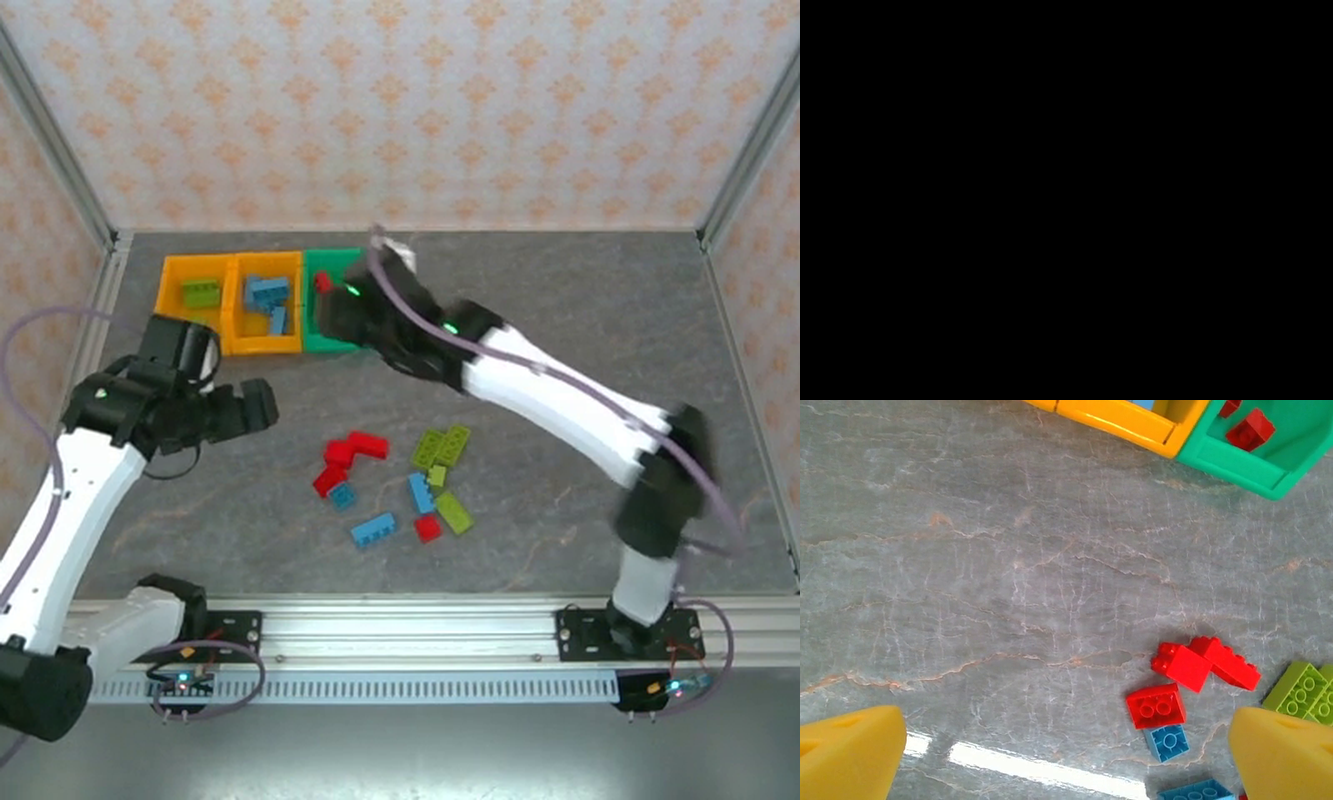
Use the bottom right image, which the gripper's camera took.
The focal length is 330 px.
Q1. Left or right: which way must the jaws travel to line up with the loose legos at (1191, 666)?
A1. Right.

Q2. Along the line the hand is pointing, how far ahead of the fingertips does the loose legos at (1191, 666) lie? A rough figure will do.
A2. Roughly 18 cm.

